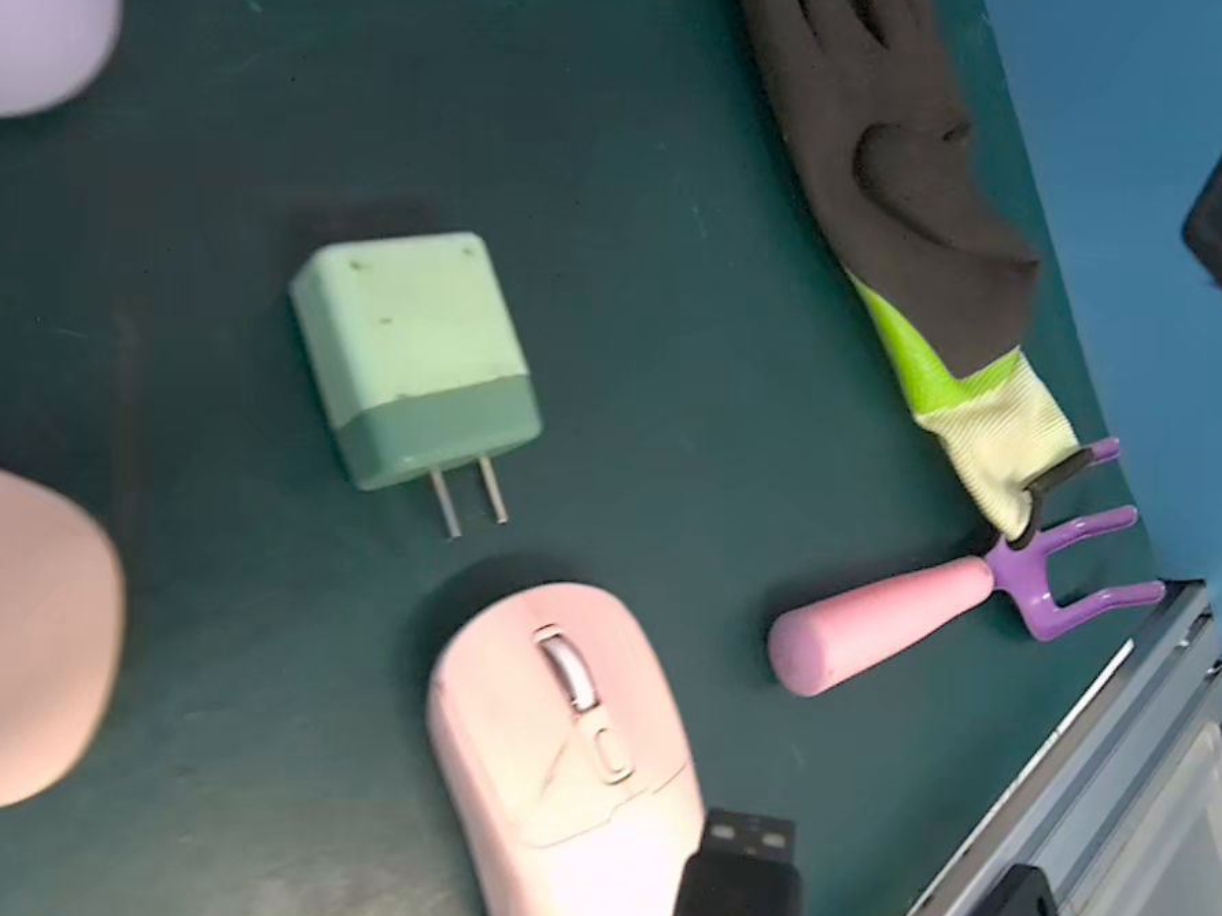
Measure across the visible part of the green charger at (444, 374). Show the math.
Physical span ≈ 4.5 cm
Opposite edges: (325, 412), (522, 351)
Span in the image = sqrt((522 - 325)^2 + (412 - 351)^2) = 206 px
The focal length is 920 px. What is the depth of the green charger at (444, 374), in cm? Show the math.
Depth = focal length * physical span / span in the image = 920 * 4.5 / 206 = 20.1 cm
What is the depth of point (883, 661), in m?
0.329
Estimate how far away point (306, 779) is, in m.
0.204
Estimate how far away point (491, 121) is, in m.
0.240
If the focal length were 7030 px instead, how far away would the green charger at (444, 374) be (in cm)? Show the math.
Depth = focal length * physical span / span in the image = 7030 * 4.5 / 206 = 153.6 cm
